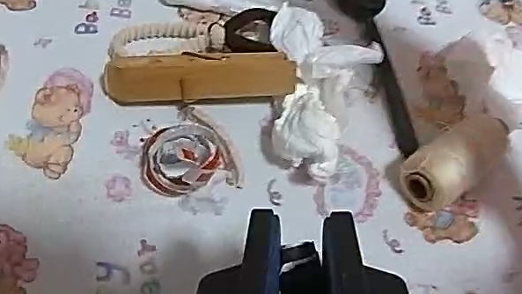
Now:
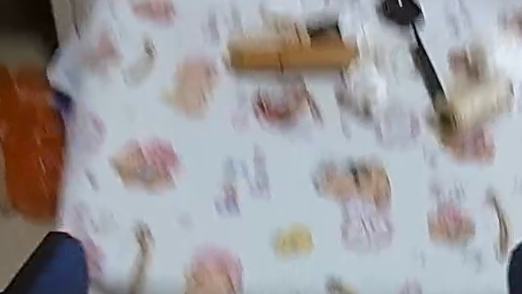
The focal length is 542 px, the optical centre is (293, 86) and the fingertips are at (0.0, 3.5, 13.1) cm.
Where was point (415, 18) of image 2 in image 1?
[377, 10]
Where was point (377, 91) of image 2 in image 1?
[322, 139]
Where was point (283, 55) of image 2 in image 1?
[186, 81]
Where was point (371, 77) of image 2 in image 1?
[314, 118]
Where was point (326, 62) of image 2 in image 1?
[250, 92]
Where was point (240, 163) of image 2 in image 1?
[119, 259]
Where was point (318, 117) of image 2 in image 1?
[234, 179]
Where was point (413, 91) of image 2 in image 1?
[372, 133]
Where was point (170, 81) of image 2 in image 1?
[23, 113]
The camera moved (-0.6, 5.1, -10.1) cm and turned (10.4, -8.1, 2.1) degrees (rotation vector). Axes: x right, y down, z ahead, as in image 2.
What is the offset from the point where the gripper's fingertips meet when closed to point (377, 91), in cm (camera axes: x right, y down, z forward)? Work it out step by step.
In image 1: (322, 139)
Lens distortion: small
With the camera's turn undone = (322, 139) rotated by (-10.4, 8.1, -2.1) degrees = (407, 241)
Shift in y = 241 − 91 = 150 px
Pixels from centre = 241 − 86 = 155 px
Depth = (focal length × move down − pixels from centre × move ahead) / shift = (542 × 5.1 − 155 × (-10.1)) / 150 = (2764.2 − (-1565.5)) / 150 = 4329.7 / 150 = 28.9 cm
Right of the camera = (x − centre x) × depth / focal length = (377 − 293) × 28.9 / 542 = 4.5 cm
Down from the camera = (y − centre y) × depth / focal length = (91 − 86) × 28.9 / 542 = 0.3 cm
Offset = (right, down, depth) − fingertips = (4.5, 0.3, 28.9) − (0.0, 3.5, 13.1) = (4.5, -3.2, 15.8) cm
Between the fingers? no
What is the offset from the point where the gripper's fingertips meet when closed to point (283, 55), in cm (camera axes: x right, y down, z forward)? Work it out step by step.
In image 1: (186, 81)
Lens distortion: small
With the camera's turn undone = (186, 81) rotated by (-10.4, 8.1, -2.1) degrees = (265, 182)
Shift in y = 182 − 55 = 127 px
Pixels from centre = 182 − 86 = 96 px
Depth = (focal length × move down − pixels from centre × move ahead) / shift = (542 × 5.1 − 96 × (-10.1)) / 127 = (2764.2 − (-969.6)) / 127 = 3733.8 / 127 = 29.4 cm
Right of the camera = (x − centre x) × depth / focal length = (283 − 293) × 29.4 / 542 = -0.5 cm
Down from the camera = (y − centre y) × depth / focal length = (55 − 86) × 29.4 / 542 = -1.7 cm
Offset = (right, down, depth) − fingertips = (-0.5, -1.7, 29.4) − (0.0, 3.5, 13.1) = (-0.5, -5.2, 16.3) cm
Between the fingers? no
